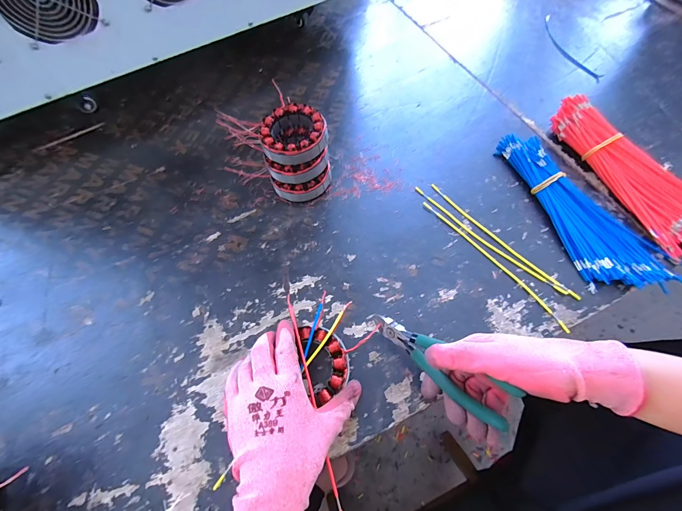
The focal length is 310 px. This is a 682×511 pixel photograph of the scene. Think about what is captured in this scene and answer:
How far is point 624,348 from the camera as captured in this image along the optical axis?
0.231 meters

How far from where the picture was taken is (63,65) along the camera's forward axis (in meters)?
0.486

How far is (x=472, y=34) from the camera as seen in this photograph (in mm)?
601

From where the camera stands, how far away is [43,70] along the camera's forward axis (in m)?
0.480

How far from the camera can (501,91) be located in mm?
529

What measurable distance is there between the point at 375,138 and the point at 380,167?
6.1 centimetres

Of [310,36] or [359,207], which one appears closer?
[359,207]

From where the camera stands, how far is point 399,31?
619mm

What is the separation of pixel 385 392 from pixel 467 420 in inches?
3.29

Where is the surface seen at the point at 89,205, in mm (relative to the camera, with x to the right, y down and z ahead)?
(-389, -78, 481)

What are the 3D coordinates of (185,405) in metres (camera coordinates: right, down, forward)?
(-0.171, 0.164, 0.342)

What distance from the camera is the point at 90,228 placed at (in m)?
0.458

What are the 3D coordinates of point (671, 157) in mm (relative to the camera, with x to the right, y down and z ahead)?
(474, -141, 447)

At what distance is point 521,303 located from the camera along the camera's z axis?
36.7 cm

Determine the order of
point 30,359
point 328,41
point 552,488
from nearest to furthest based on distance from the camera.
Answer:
point 30,359, point 552,488, point 328,41

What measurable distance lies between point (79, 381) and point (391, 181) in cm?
46.8

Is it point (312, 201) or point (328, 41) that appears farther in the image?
point (328, 41)

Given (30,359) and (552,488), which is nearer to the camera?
(30,359)

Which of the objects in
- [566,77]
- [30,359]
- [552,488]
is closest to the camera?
[30,359]

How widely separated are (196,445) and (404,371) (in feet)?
0.759

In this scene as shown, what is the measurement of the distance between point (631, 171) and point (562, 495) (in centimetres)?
43.6

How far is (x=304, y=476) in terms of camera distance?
237 millimetres

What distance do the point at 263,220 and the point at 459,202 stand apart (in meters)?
0.282
